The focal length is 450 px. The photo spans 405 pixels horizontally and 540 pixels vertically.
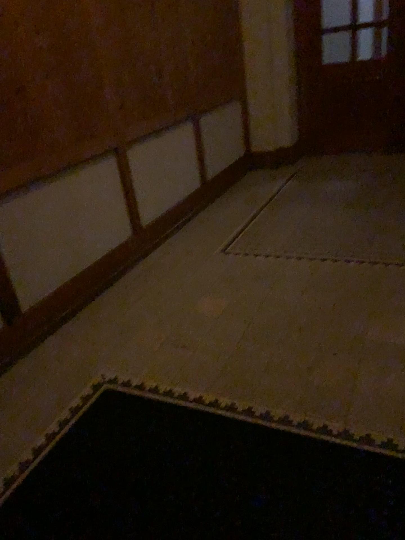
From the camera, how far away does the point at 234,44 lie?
482cm

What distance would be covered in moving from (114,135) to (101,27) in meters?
0.66

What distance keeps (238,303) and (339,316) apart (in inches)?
23.0

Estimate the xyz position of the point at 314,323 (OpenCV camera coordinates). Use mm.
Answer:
(609, 317, 2428)

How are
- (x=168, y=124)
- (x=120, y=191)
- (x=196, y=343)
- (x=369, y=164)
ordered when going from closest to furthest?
1. (x=196, y=343)
2. (x=120, y=191)
3. (x=168, y=124)
4. (x=369, y=164)

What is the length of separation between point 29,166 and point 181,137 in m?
1.81

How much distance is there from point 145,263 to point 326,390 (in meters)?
1.78

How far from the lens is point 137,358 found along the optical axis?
91.5 inches

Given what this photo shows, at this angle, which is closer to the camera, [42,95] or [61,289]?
[42,95]

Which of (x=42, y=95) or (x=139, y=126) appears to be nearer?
(x=42, y=95)

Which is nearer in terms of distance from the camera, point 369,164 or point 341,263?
point 341,263

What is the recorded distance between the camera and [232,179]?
16.3 ft

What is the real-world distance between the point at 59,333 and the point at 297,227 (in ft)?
6.57

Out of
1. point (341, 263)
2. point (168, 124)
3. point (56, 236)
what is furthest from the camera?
point (168, 124)

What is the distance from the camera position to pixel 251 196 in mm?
4473

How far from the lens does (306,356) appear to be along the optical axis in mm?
2184

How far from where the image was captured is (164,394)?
2.05 metres

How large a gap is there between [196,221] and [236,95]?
1.83 metres

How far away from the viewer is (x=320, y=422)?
180 centimetres

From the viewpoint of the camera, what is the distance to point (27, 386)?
7.34 ft

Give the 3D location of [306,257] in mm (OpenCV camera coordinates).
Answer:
(726, -47, 3125)

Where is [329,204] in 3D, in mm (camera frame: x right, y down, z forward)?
(1133, -529, 3992)

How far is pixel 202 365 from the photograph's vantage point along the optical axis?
7.27ft
